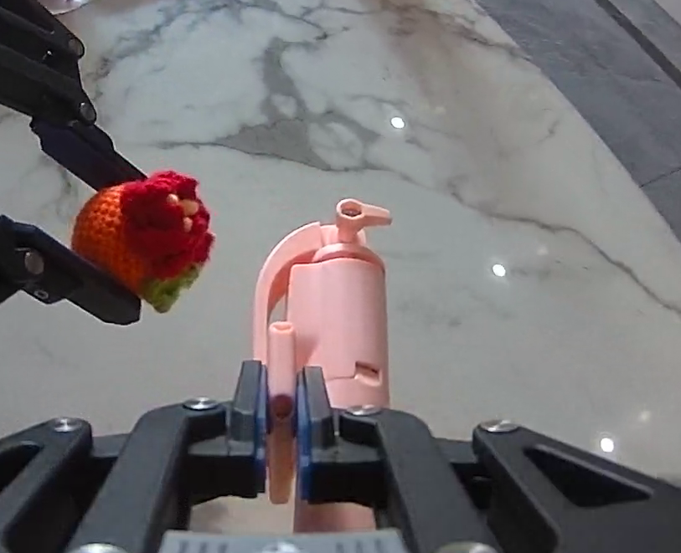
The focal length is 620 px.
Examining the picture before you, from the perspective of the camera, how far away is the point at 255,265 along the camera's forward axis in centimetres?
42.4

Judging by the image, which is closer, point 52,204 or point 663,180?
point 52,204

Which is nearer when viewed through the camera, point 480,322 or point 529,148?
point 480,322

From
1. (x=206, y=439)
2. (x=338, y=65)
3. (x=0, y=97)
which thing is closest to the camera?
(x=206, y=439)

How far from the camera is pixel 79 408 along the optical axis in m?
0.353

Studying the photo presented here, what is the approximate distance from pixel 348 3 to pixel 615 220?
33.4 cm

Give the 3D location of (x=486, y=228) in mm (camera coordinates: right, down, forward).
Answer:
(112, -36, 472)

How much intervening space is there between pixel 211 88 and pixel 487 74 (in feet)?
0.857

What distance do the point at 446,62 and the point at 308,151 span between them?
0.185 metres

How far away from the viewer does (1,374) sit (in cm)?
35.3

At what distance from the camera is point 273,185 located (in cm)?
46.0

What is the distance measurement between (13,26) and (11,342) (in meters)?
0.258

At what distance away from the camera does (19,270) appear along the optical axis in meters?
0.146

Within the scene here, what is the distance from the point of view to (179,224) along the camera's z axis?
178 millimetres

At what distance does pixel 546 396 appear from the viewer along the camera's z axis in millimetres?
410

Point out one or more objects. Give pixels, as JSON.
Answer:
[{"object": "pink selfie stick", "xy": [337, 312]}]

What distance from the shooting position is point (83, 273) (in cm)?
16.6

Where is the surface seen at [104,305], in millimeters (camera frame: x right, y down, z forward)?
(-70, 9, 177)
